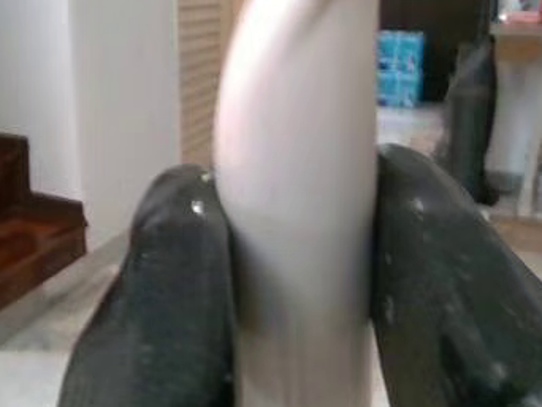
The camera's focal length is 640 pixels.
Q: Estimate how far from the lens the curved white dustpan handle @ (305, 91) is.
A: 2.8 in
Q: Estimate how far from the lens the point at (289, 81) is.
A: 2.8 in
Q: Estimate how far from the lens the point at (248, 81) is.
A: 2.8 in
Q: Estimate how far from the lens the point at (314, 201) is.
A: 3.0 in
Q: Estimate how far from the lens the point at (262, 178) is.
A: 3.0 in
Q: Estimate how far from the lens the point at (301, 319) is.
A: 3.3 in
